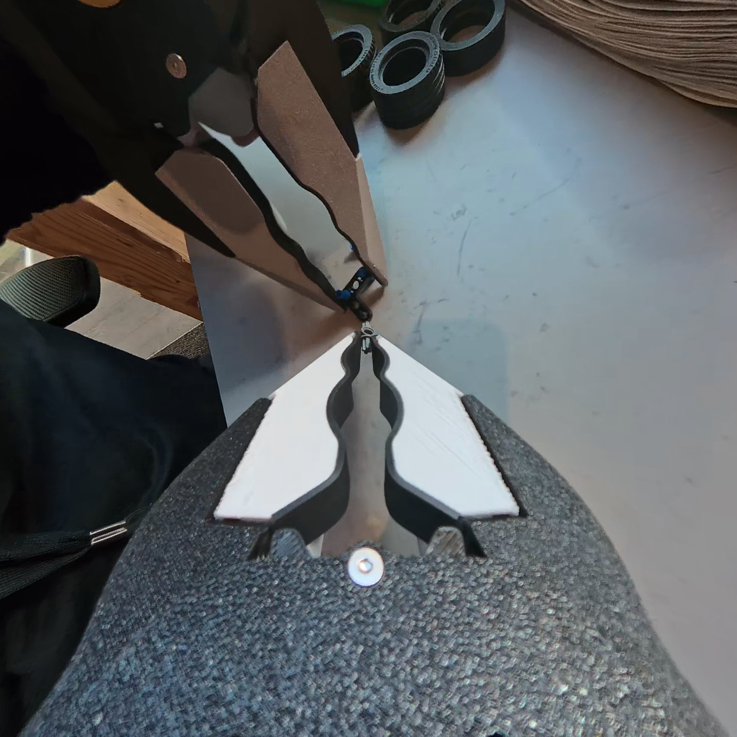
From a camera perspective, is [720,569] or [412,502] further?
[720,569]

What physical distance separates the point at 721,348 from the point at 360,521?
6.75 inches

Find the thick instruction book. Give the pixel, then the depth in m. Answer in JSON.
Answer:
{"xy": [638, 48], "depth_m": 0.144}

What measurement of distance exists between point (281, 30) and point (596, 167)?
149 mm

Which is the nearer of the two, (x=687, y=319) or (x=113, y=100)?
(x=113, y=100)

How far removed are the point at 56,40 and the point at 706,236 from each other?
24.4 centimetres

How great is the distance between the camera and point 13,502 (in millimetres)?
154

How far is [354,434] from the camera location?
0.169 m

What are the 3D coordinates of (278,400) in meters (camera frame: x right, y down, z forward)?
(-0.027, 0.010, 0.094)

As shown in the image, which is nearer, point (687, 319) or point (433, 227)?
point (687, 319)

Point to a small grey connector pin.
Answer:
(367, 334)

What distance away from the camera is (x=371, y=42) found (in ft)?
0.624

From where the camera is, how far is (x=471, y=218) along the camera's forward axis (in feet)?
0.556

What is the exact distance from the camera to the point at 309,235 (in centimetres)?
20.8

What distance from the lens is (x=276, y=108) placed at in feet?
0.372

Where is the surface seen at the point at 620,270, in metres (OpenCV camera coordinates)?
(0.114, -0.044, 0.140)

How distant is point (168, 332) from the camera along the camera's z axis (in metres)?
1.255

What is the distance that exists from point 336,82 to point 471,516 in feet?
0.476

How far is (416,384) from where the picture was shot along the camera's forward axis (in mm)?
102
